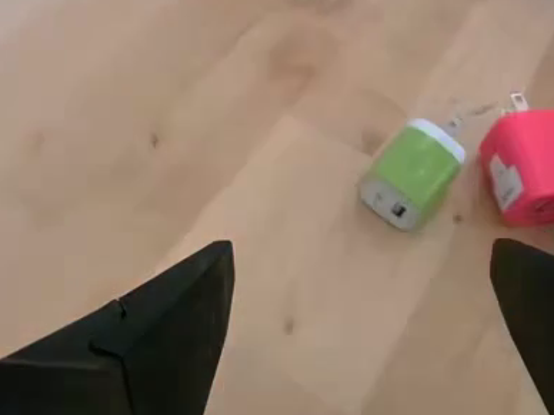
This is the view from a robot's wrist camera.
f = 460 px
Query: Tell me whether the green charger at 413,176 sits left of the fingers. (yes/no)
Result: no
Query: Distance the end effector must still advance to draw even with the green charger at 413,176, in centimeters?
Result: Around 6.8 cm to go.
